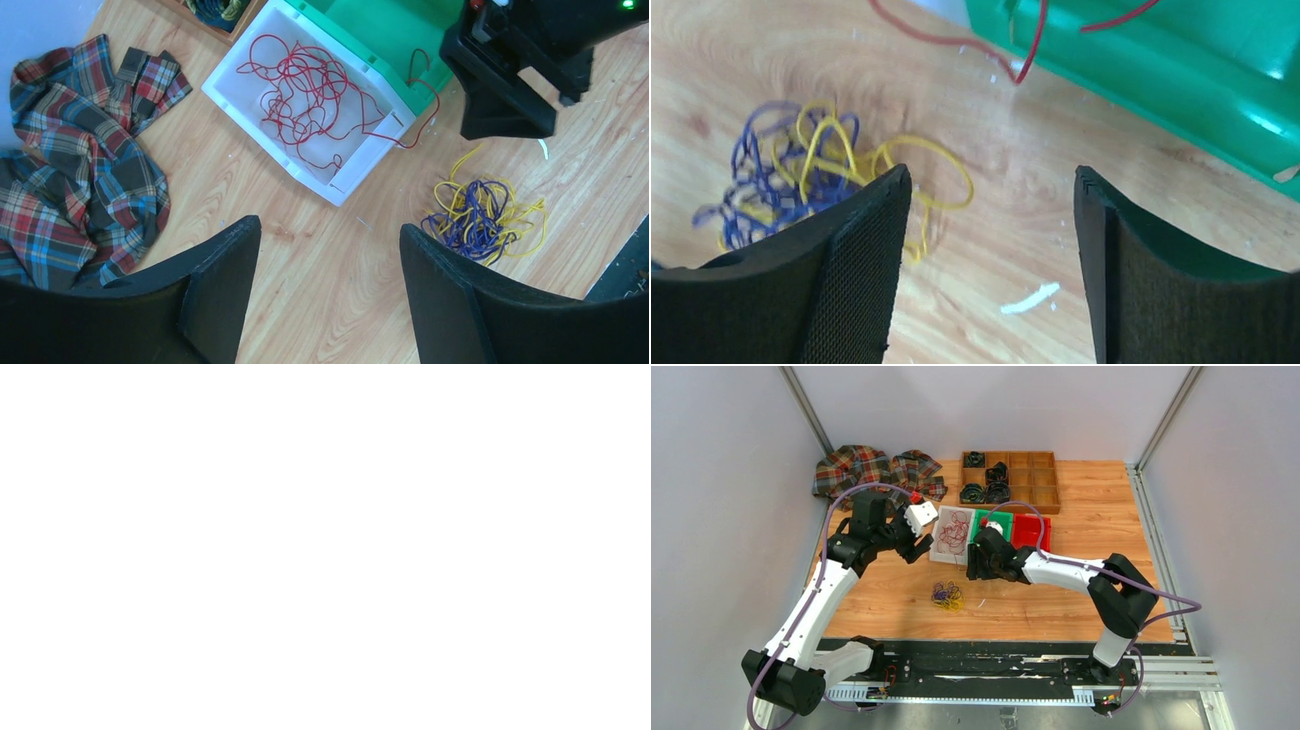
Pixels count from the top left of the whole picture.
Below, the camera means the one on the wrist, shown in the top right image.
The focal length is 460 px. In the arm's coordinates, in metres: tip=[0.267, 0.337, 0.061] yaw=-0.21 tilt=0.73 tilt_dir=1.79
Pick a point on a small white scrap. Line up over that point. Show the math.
Small white scrap: at (1031, 299)
Spot straight below the gripper: (1037, 143)
Gap right in the image: about -0.001 m
Gap up in the image: about -0.075 m
Image right, in the arm's axes = (cos(yaw), sin(yaw)) = (cos(-0.21), sin(-0.21)) = (0.978, -0.208)
Image up, in the arm's axes = (-sin(yaw), cos(yaw)) = (0.208, 0.978)
Move = gap right * image right + gap up * image up = -0.001 * (0.978, -0.208) + (-0.075) * (0.208, 0.978) = (-0.017, -0.073) m
Target = tip + move = (0.267, 0.337) + (-0.017, -0.073) = (0.250, 0.264) m
Length of the move = sqrt((-0.017)^2 + (-0.073)^2) = 0.075 m
Lined up to begin with (within 0.02 m)? 0.075 >= 0.02, so no
